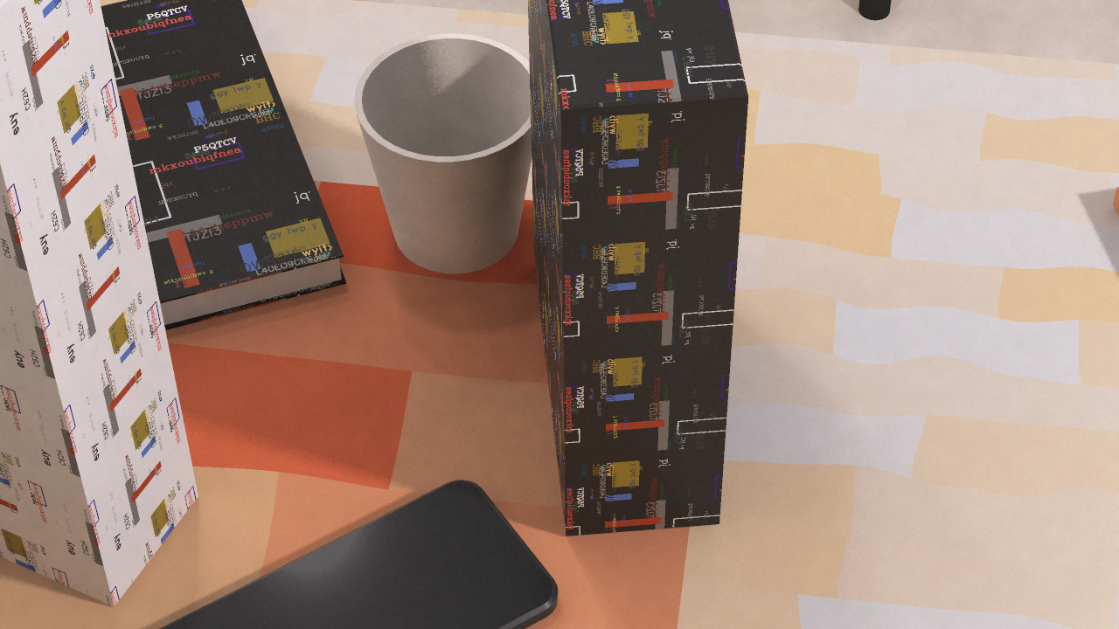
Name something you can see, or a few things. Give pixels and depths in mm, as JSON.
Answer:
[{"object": "cup", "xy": [449, 119], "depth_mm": 998}]

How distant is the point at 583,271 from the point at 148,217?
0.882ft

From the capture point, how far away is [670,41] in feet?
2.47

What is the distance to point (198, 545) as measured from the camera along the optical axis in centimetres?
89.6

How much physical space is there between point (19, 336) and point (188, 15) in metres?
0.33

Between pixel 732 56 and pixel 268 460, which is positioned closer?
pixel 732 56

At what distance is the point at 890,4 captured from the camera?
6.955ft

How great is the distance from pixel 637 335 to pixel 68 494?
20.7 cm

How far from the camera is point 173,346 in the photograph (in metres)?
0.96

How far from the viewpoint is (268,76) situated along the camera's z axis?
41.15 inches

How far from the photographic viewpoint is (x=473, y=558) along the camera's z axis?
2.890 ft

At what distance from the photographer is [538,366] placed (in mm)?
954

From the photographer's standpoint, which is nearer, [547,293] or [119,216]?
[119,216]

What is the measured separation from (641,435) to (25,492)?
22.0 centimetres

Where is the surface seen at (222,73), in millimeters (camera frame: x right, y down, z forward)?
(-148, -106, 1047)

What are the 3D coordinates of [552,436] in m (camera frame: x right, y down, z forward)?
(-0.003, 0.048, 0.930)

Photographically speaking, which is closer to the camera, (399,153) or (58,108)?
(58,108)

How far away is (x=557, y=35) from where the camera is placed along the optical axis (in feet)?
2.48
